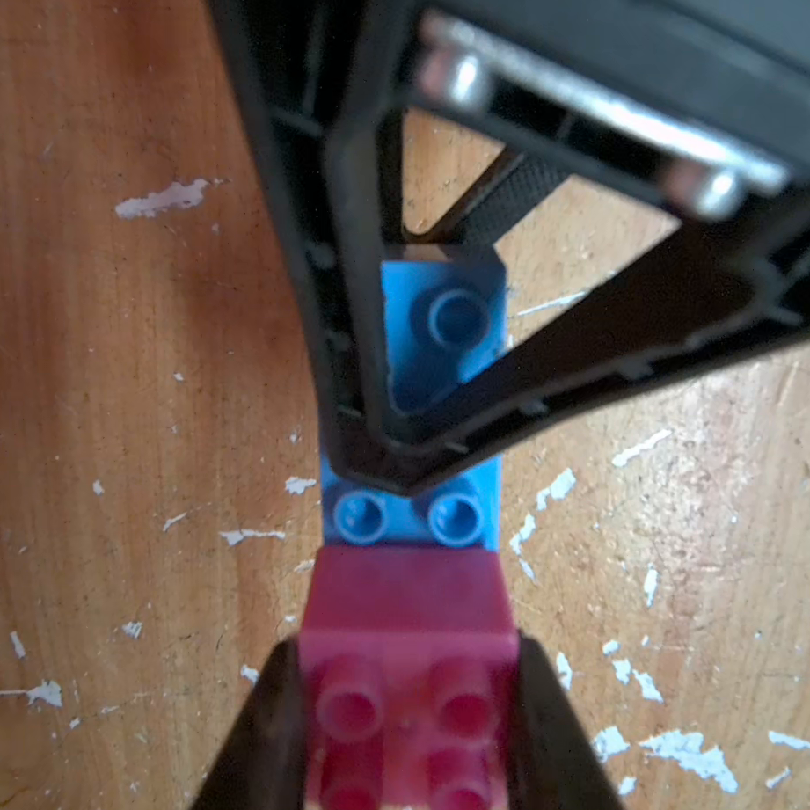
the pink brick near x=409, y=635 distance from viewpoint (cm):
8.3
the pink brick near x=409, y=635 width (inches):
1.1
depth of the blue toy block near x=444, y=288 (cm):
9.3
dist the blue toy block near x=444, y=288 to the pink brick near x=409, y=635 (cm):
4.8
